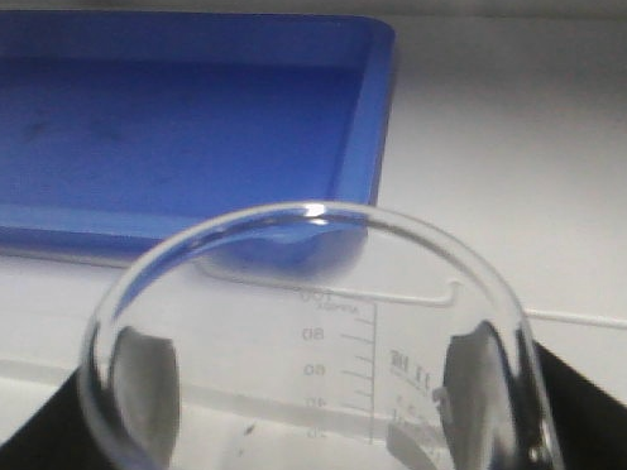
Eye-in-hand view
d(the cabinet shelf at (566, 147), the surface at (206, 343)) = 280 mm.
d(the surface at (539, 78), the surface at (544, 19)) = 127 mm.
distance from camera to the cabinet shelf at (566, 147) = 348 mm.
the surface at (309, 441) camera distance = 195 mm.
closest to lens, the surface at (23, 32) or the surface at (34, 293) = The surface at (34, 293).
